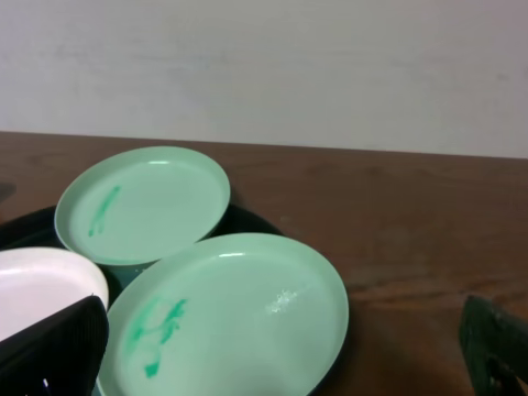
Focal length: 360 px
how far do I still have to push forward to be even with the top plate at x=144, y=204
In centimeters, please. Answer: 29.5cm
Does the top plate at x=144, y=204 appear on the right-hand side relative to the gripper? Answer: nope
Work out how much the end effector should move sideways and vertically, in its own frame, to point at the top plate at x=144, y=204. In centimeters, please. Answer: left 15.4cm, down 10.6cm
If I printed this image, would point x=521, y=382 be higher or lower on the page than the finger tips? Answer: lower
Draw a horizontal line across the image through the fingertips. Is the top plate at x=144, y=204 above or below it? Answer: above
